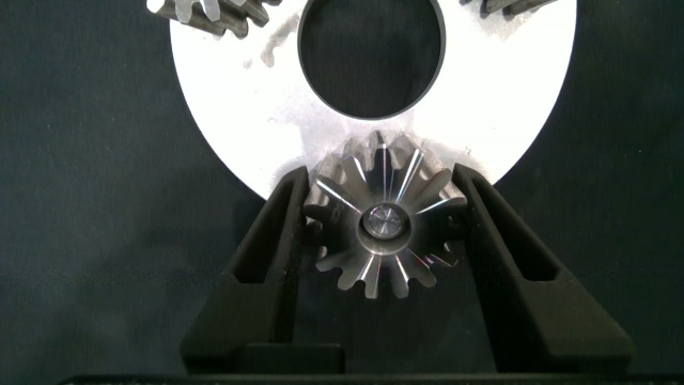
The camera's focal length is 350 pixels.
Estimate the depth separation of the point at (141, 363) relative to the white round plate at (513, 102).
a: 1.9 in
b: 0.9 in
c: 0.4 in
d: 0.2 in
a
